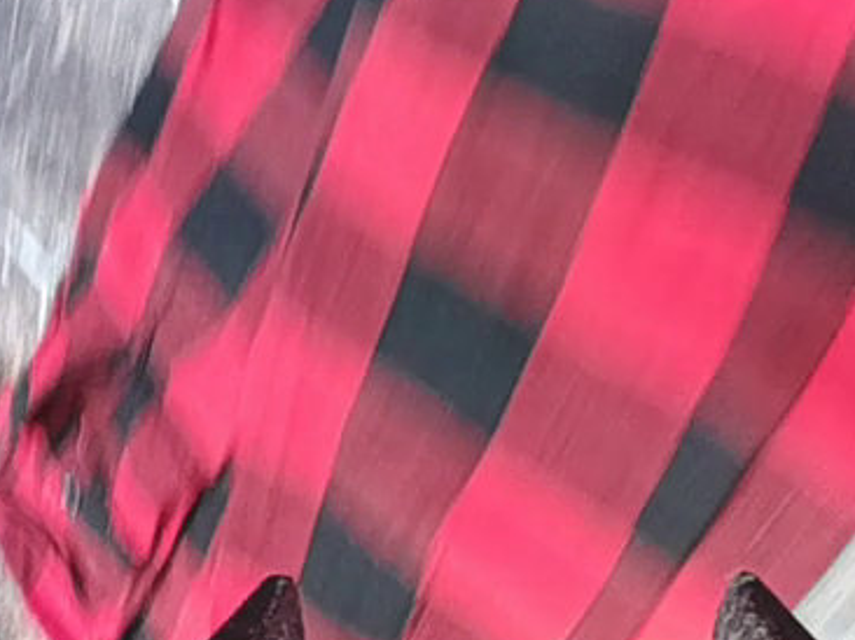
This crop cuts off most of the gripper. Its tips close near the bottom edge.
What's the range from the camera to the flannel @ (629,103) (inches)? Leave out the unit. 6.7
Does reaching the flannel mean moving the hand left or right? right
